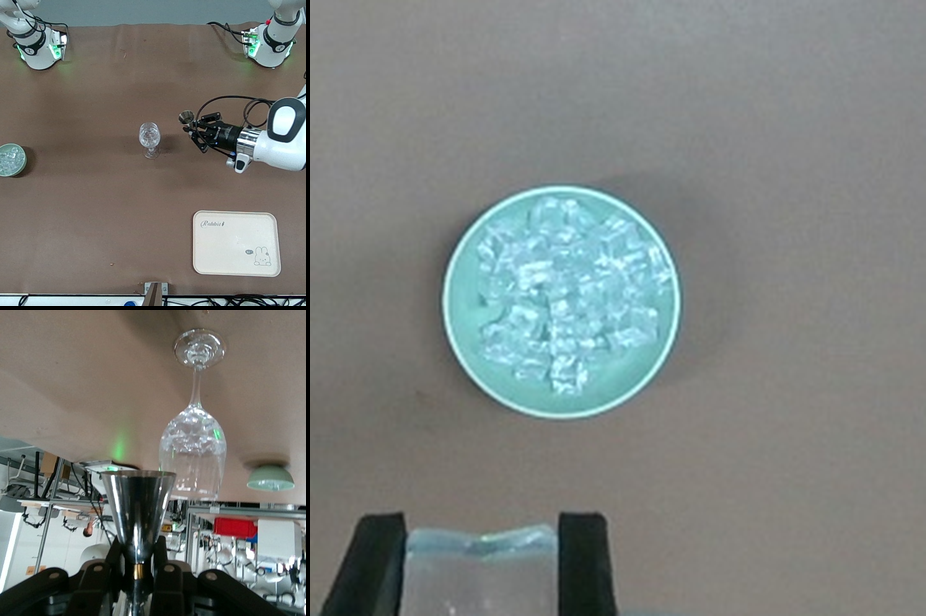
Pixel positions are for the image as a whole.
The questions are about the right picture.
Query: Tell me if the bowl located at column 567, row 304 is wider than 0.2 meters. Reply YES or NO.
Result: NO
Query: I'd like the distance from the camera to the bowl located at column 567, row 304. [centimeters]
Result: Around 59 centimeters
